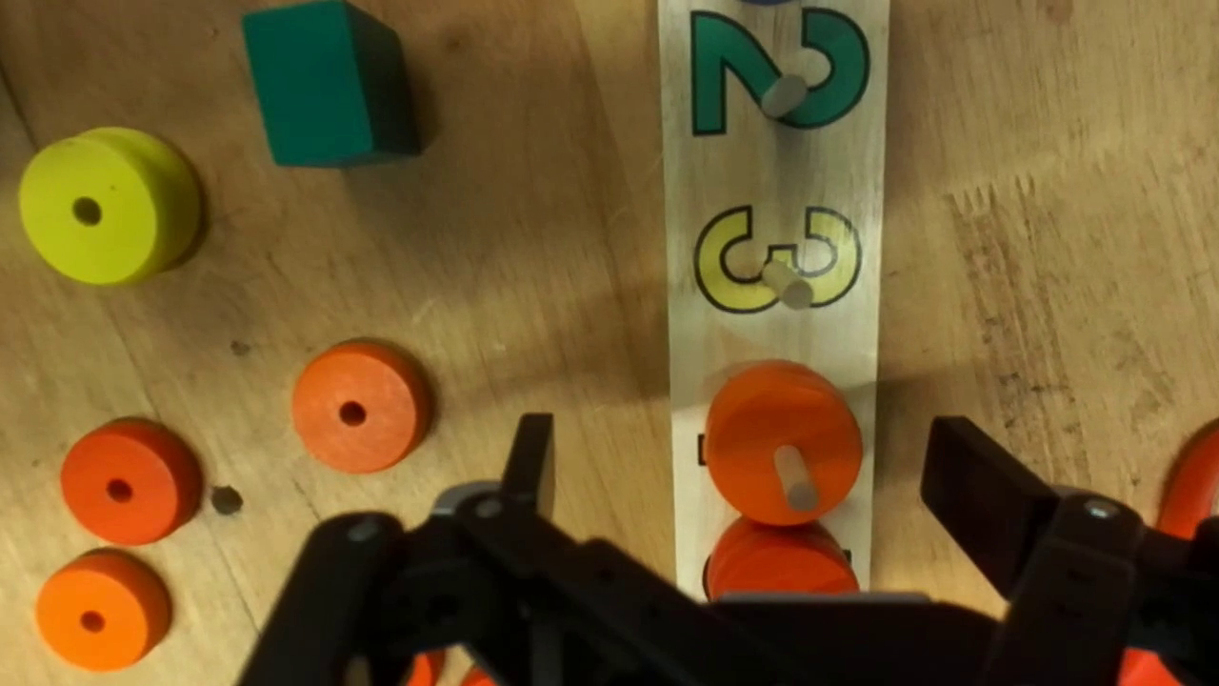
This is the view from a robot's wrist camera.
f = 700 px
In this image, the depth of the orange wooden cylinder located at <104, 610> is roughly 21.3 cm.
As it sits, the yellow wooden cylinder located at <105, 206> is 2.0 cm tall.
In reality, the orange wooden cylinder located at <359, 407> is 3.9 cm wide.
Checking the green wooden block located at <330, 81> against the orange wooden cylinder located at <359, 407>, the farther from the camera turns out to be the orange wooden cylinder.
